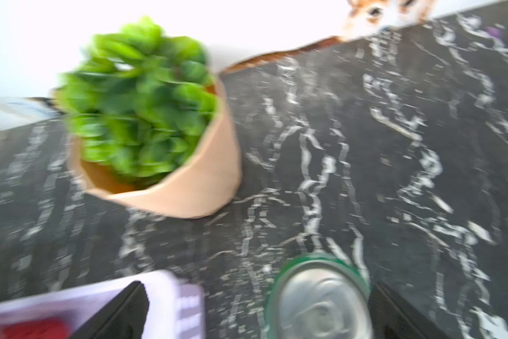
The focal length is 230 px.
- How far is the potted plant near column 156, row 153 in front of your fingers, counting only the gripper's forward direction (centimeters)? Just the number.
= 9.2
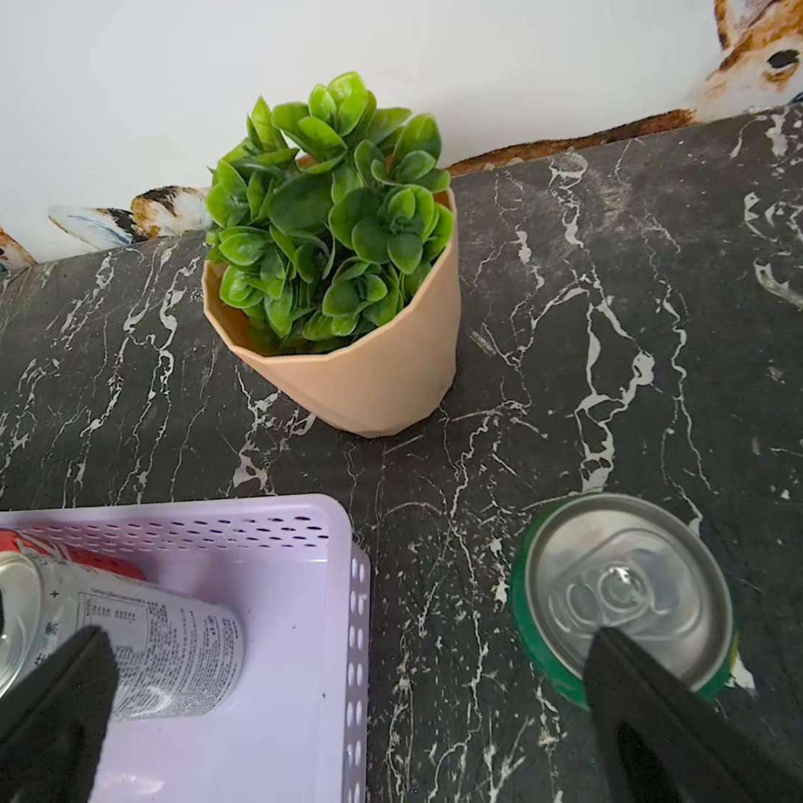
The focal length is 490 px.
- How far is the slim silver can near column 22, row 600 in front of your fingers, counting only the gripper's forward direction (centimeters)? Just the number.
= 6.4
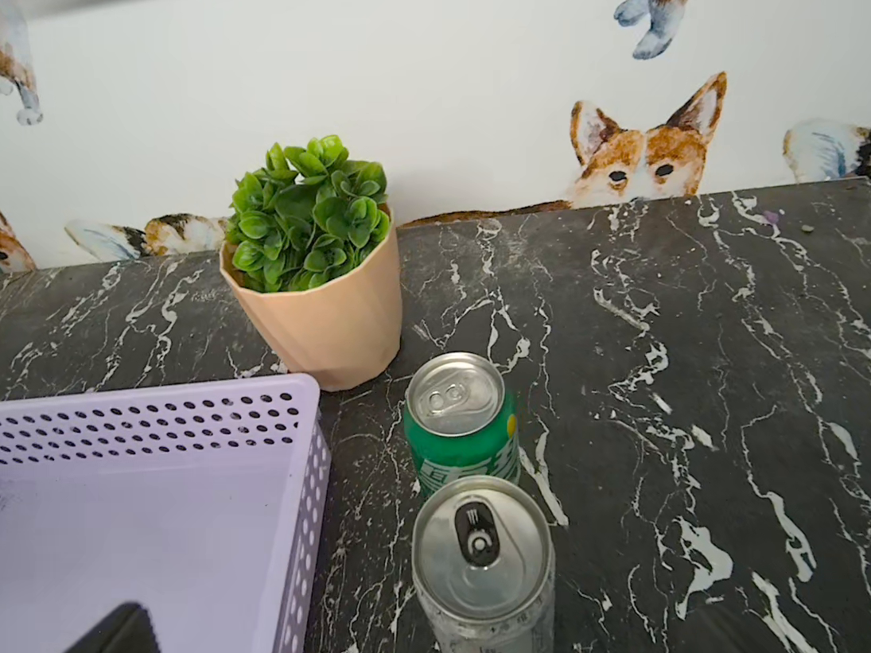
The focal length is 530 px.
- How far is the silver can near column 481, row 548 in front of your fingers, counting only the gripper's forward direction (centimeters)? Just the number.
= 8.5
